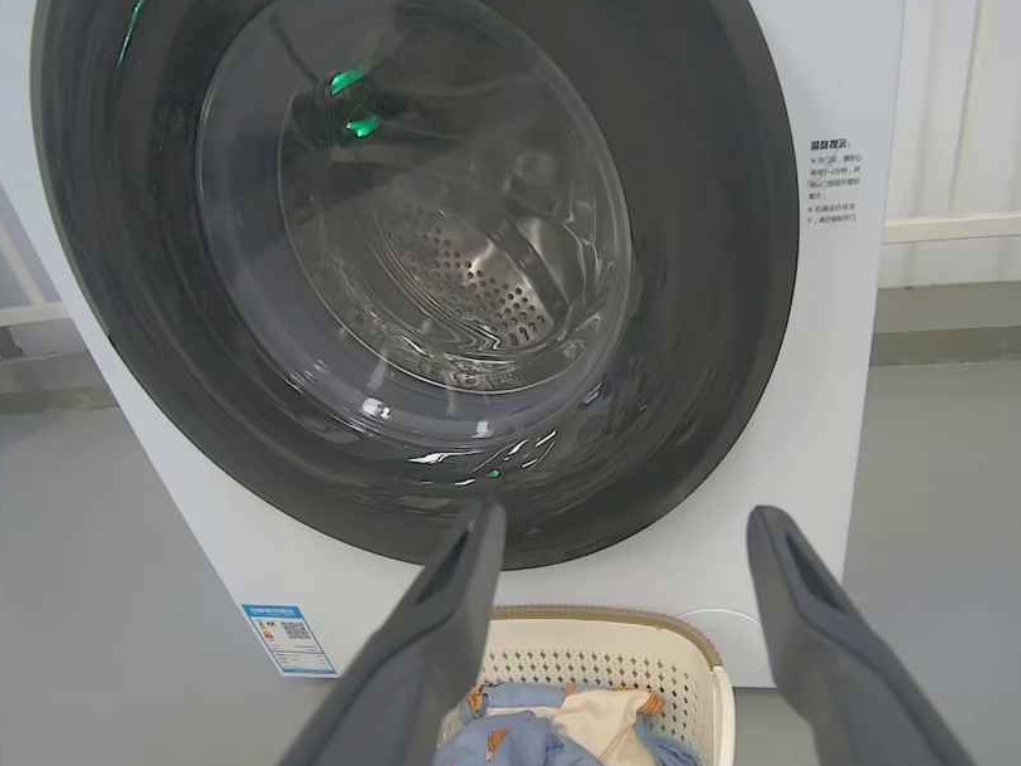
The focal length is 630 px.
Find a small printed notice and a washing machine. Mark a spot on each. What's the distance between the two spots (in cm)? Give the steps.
Small printed notice: pixel (833, 199), depth ≈ 36.3 cm
Washing machine: pixel (452, 211), depth ≈ 43.9 cm
Difference in the image plane ≈ 23.9 cm
Depth difference = 43.9 - 36.3 = 7.6 cm
Straight-line distance = sqrt(difference in the image plane^2 + depth difference^2) = sqrt(23.9^2 + 7.6^2) = 25.1 cm
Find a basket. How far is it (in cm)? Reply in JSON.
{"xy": [614, 649], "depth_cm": 55.5}
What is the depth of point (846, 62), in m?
0.329
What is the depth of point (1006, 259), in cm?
125.3
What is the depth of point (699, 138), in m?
0.326
